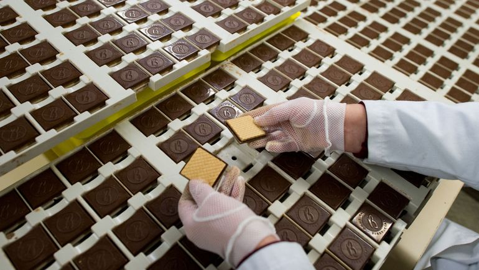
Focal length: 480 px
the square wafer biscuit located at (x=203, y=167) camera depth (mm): 657
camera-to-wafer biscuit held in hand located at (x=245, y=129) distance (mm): 716
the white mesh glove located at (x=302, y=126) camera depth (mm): 725
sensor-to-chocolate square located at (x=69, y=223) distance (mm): 646
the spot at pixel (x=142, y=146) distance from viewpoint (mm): 735
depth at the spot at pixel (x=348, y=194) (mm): 725
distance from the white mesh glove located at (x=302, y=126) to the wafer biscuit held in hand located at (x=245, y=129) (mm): 86
